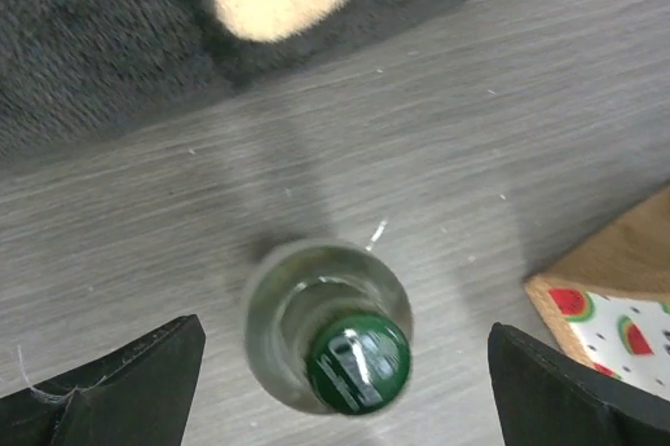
Question: Is the green bottle cap at [358, 361]'s width bigger than 4 cm? (yes/no)
Answer: No

Question: The green bottle cap at [358, 361] and the canvas bag at [655, 303]: distance (centimeters)?
Answer: 18.0

Question: What's the z-distance of the canvas bag at [655, 303] from the camera (centimeters)?
Answer: 23.4

Question: Give me the depth of the green bottle cap at [358, 361]. In centimeters, please.
Answer: 12.2

